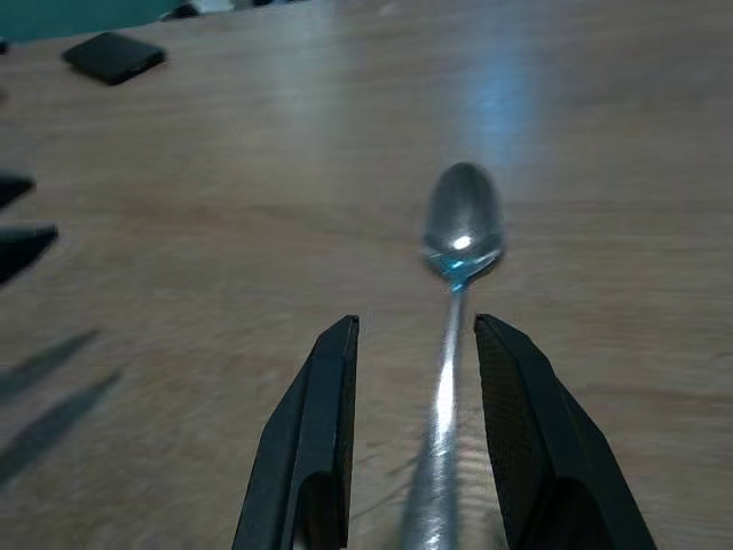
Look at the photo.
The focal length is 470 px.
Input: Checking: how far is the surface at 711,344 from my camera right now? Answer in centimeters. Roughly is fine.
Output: 16 centimeters
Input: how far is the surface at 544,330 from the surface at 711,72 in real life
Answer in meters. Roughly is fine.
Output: 0.22 meters
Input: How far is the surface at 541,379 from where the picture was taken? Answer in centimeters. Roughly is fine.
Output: 8 centimeters
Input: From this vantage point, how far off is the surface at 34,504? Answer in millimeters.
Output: 178 millimeters
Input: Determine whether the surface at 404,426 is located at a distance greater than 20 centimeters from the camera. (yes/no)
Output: no
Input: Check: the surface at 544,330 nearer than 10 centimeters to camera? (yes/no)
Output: no
